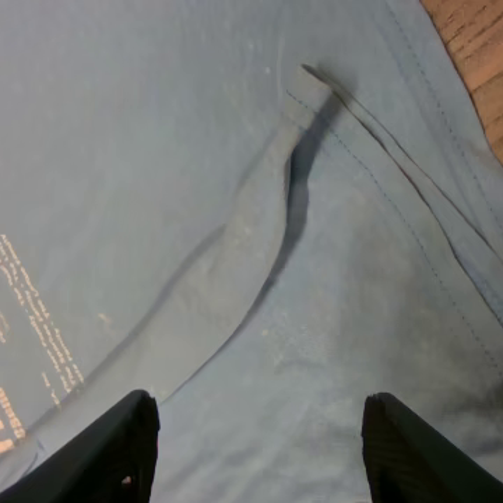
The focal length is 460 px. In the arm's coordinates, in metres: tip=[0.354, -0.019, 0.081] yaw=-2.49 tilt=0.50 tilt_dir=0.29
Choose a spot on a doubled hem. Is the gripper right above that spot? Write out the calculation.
Doubled hem: at (472, 266)
Where the gripper would land: (367, 289)
Offset right in the picture ≈ 0.035 m
Offset up in the picture ≈ 0.014 m
Picture right, in the arm's axes = (cos(yaw), sin(yaw)) = (cos(-2.49), sin(-2.49)) = (-0.795, -0.606)
Picture up, in the arm's axes = (-sin(yaw), cos(yaw)) = (0.606, -0.795)
Move = offset right × picture right + offset up × picture up = 0.035 × (-0.795, -0.606) + 0.014 × (0.606, -0.795) = (-0.019, -0.032) m
Goal = tip + move = (0.354, -0.019) + (-0.019, -0.032) = (0.335, -0.051) m
Length of the move = √((-0.019)² + (-0.032)²) = 0.037 m
Lined up (within 0.02 m)? 0.037 ≥ 0.02, so no
